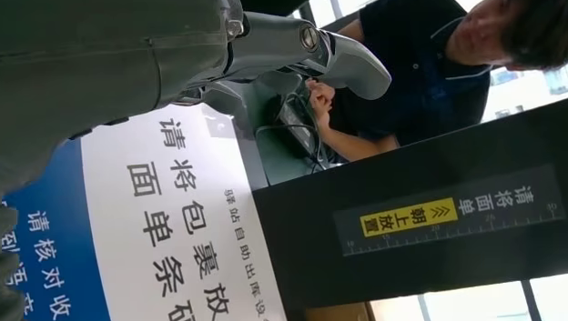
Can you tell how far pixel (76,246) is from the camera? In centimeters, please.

24.2 centimetres.

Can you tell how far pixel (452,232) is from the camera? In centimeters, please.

35.9 centimetres.

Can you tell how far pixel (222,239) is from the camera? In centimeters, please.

38.3 centimetres.

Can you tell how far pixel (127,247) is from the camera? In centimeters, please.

27.7 centimetres.

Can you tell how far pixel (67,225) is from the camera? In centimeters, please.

24.1 centimetres.

